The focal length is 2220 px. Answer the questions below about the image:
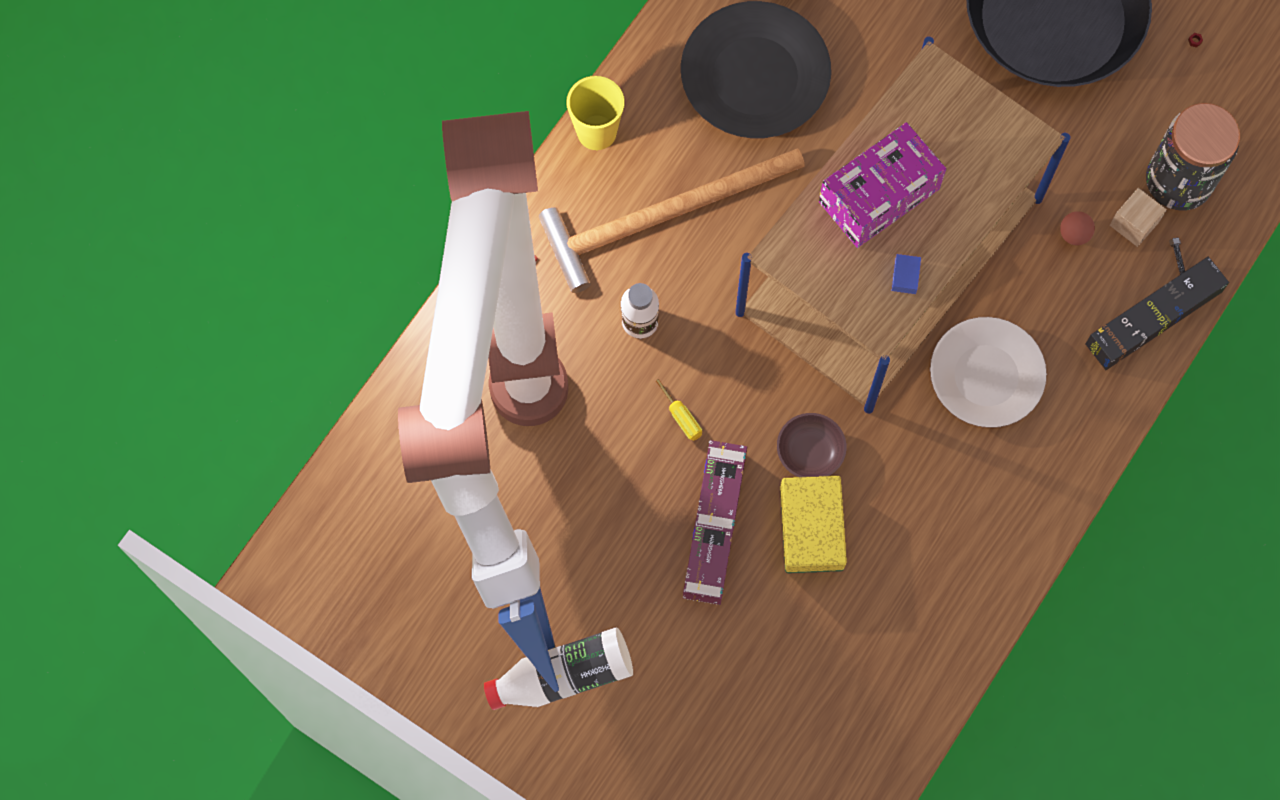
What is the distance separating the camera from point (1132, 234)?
280.3cm

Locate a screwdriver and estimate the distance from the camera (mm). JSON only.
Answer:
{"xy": [682, 416], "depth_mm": 2737}

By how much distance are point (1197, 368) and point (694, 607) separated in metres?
1.364

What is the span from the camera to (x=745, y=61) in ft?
9.494

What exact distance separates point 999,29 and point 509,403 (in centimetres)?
81.7

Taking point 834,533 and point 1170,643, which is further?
point 1170,643

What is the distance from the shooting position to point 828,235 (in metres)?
2.617

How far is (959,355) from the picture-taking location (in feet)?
9.099

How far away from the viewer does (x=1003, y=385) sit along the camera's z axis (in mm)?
2763

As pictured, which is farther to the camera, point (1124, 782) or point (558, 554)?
point (1124, 782)

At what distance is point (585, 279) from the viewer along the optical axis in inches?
109.61

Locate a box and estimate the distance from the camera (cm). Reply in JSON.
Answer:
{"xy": [1156, 313], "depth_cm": 275.3}

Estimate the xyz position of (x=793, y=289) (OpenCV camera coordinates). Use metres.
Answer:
(0.179, -0.129, 2.597)

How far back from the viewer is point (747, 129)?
2851mm

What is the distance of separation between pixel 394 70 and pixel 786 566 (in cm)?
153.9

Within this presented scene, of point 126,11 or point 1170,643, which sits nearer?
point 1170,643

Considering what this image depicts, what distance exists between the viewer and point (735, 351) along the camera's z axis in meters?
2.781

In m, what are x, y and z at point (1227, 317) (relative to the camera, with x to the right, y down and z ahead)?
(0.983, -0.138, 3.725)

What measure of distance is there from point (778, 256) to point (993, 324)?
33.1cm
